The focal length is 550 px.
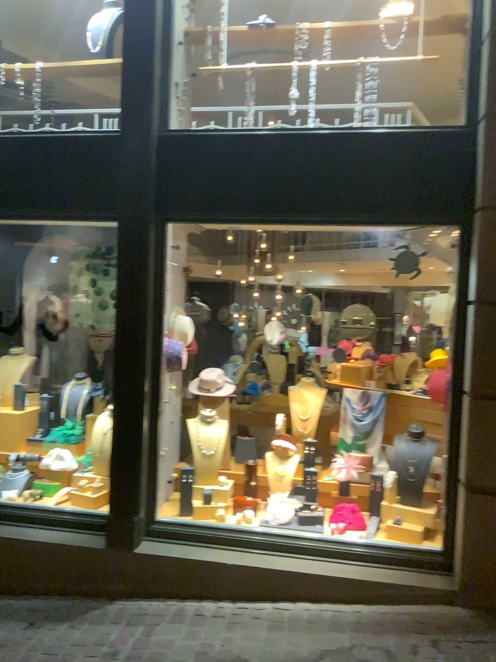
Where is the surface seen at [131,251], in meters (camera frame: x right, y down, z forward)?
(-0.67, -0.42, 3.19)

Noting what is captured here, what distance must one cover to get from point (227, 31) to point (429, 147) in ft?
5.40

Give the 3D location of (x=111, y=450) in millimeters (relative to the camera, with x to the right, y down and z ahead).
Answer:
(-794, 736, 3213)

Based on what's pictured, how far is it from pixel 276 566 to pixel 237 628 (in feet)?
1.32

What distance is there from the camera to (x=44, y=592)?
321 cm

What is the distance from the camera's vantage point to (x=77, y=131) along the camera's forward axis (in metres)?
3.30

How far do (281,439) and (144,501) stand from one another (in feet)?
3.42

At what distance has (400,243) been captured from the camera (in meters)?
3.09

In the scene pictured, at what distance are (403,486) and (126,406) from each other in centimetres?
186

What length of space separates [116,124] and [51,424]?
2339mm

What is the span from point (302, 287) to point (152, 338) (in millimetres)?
933

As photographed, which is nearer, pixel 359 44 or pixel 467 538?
pixel 467 538

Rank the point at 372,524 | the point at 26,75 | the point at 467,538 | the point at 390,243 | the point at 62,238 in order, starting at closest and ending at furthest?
the point at 467,538 < the point at 390,243 < the point at 372,524 < the point at 26,75 < the point at 62,238

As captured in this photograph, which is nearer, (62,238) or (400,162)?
(400,162)

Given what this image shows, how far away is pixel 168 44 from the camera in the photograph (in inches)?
124

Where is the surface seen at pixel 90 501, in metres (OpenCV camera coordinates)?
(-1.00, 1.13, 3.50)

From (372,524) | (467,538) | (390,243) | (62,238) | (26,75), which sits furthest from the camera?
(62,238)

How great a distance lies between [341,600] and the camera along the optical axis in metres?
2.92

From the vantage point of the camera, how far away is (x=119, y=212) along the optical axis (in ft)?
10.7

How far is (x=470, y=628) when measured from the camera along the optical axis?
2648mm

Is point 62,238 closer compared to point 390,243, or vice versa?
point 390,243

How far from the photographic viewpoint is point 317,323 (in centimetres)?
316

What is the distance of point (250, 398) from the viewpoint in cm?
391
